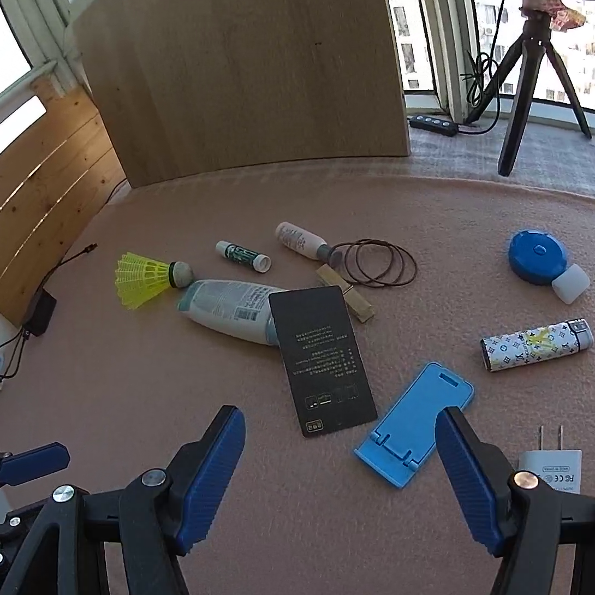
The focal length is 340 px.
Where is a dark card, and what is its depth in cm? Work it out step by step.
Position in the image: (332, 396)
Edges: (303, 289), (341, 429)
Size in the image = sqrt((341 - 303)^2 + (429 - 289)^2) = 145 px
True size: about 9.5 cm
Depth = focal length * true size / size in the image = 340 * 9.5 / 145 = 22.3 cm
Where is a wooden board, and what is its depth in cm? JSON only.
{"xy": [256, 53], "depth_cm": 30.2}
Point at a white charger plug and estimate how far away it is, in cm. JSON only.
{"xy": [559, 468], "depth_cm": 13.7}
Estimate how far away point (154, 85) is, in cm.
36.5
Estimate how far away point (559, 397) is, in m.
0.18
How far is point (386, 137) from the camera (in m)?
0.34
